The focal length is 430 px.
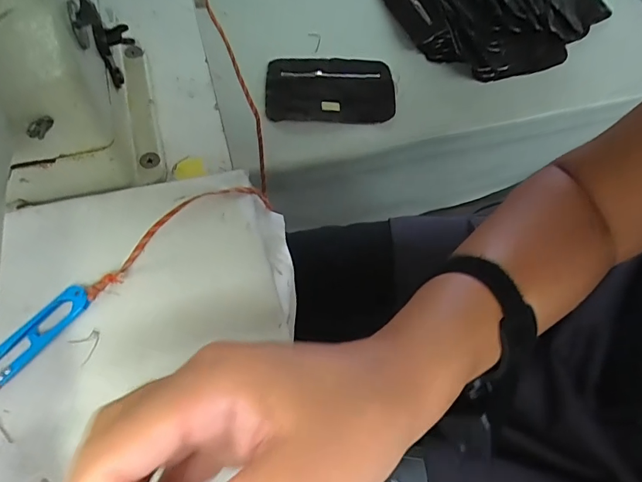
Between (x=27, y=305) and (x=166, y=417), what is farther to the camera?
(x=27, y=305)

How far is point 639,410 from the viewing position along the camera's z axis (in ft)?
1.143

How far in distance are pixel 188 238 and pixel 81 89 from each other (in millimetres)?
112

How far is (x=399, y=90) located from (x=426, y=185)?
0.635 ft

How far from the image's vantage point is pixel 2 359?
264 millimetres

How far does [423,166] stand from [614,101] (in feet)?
1.092

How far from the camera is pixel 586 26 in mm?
794

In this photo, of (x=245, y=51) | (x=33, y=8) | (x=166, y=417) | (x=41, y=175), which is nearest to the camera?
(x=166, y=417)

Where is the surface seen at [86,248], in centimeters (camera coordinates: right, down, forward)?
(-16.0, 0.5, 29.4)

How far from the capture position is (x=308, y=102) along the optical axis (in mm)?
647

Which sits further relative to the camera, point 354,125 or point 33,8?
point 354,125

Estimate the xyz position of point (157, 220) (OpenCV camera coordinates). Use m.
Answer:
(-0.116, -0.014, 0.307)

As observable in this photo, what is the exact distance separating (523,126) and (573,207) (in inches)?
18.44

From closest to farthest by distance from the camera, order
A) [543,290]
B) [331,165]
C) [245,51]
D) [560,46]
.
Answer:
1. [543,290]
2. [331,165]
3. [560,46]
4. [245,51]

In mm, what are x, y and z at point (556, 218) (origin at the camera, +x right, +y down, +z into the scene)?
(157, -15, 288)

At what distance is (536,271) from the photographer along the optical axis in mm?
268

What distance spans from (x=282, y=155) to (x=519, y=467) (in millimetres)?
454

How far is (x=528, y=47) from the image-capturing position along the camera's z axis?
679mm

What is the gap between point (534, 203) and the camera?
301 millimetres

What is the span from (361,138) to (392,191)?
15.3cm

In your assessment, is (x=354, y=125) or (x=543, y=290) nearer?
(x=543, y=290)

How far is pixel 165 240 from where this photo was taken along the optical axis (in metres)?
0.306

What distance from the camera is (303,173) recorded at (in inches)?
24.95
